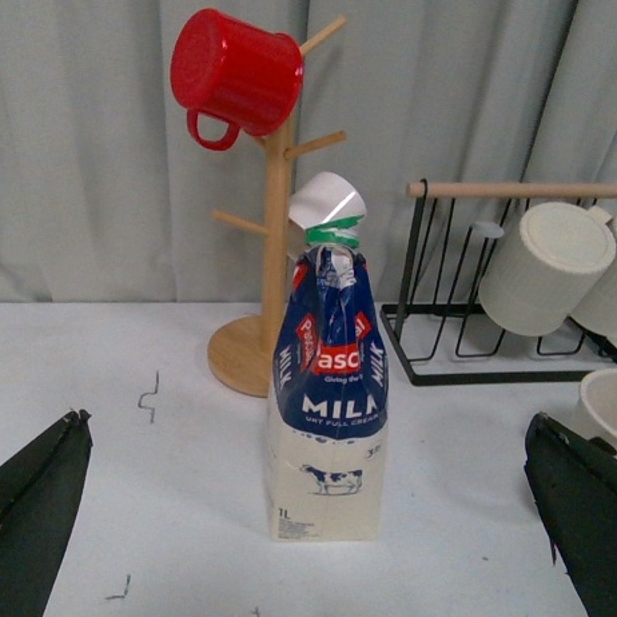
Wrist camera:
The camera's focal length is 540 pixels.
how far sideways is the milk near (330, 403) from the tool tip
Right 3.6 centimeters
How far is the milk near (330, 403) beyond where the jaws currently end, along the gripper axis?
About 14.9 centimeters
